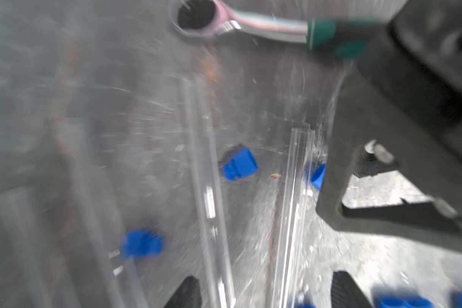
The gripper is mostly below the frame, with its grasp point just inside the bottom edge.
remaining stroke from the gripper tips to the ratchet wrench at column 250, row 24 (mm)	121
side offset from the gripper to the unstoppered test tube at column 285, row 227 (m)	right 0.015
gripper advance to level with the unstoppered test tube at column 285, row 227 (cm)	6.6
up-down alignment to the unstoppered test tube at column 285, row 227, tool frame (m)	down 0.031
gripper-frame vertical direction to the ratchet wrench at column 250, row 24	up
